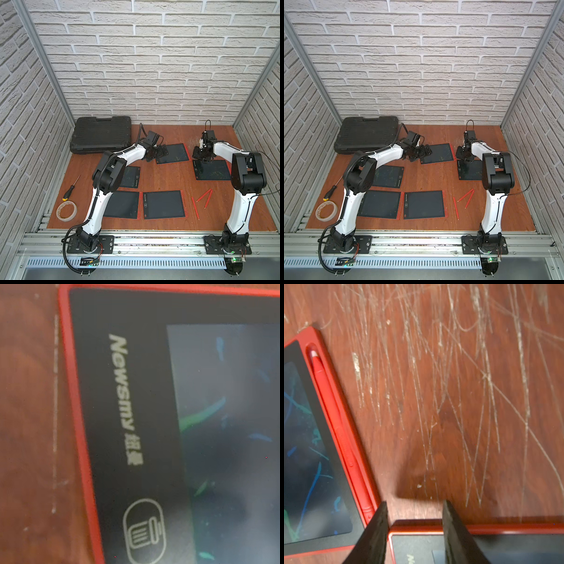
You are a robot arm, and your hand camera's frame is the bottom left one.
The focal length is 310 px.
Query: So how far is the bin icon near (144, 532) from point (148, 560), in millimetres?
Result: That's roughly 9 millimetres.
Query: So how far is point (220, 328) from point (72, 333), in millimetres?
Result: That's roughly 45 millimetres.
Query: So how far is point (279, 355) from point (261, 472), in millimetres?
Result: That's roughly 43 millimetres.
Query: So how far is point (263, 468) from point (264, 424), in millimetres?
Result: That's roughly 16 millimetres.
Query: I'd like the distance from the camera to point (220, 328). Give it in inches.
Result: It's roughly 4.2 inches from the lens.
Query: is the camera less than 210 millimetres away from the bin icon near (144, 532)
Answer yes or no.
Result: Yes
